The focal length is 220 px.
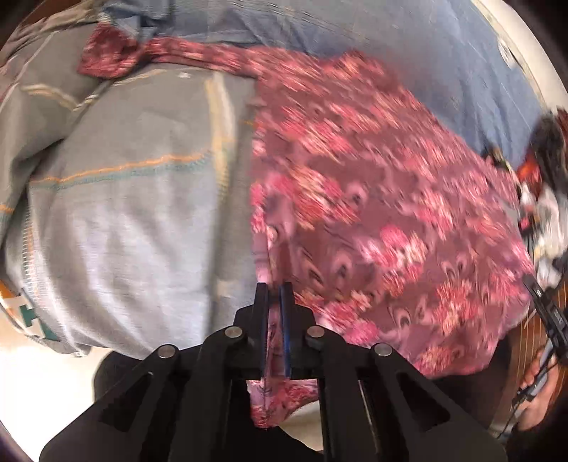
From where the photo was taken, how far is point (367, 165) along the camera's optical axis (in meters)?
0.175

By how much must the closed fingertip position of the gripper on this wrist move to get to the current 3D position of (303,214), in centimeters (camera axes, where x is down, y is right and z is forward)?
(-4.8, 1.8, 0.9)

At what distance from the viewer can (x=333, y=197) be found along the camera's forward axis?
15.1cm

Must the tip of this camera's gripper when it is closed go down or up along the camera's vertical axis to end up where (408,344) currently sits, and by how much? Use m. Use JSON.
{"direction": "down", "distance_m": 0.054}

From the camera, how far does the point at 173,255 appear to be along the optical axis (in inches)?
4.66

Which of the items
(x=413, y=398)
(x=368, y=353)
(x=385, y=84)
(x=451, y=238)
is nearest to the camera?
(x=413, y=398)

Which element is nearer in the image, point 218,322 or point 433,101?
point 218,322

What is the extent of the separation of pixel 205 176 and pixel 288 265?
80mm

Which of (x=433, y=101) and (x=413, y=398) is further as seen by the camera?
(x=433, y=101)

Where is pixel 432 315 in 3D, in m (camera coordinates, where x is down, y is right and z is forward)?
(0.071, 0.136, 0.146)

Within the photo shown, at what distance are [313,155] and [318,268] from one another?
3.44 inches

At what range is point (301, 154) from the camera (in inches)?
6.28

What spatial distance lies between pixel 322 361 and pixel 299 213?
0.095 meters

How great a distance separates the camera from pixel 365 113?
8.47 inches

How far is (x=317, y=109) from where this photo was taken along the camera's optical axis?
19.2cm

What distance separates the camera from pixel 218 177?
0.140 metres

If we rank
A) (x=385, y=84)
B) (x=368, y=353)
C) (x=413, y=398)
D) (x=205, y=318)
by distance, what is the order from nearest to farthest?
(x=413, y=398)
(x=368, y=353)
(x=205, y=318)
(x=385, y=84)

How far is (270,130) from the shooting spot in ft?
0.537

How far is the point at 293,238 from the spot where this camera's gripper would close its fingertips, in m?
0.034

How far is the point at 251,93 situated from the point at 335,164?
110mm

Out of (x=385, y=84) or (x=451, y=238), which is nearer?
(x=451, y=238)

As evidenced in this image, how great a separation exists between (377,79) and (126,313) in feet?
1.553

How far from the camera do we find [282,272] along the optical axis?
12.5 cm

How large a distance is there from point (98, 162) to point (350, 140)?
0.740ft

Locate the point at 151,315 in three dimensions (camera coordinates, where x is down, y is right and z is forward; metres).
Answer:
(0.048, -0.074, 0.108)

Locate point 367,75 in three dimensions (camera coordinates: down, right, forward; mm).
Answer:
(-283, 163, 289)

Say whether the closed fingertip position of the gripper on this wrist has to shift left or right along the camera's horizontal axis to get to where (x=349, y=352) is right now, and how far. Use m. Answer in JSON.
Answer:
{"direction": "right", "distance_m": 0.025}
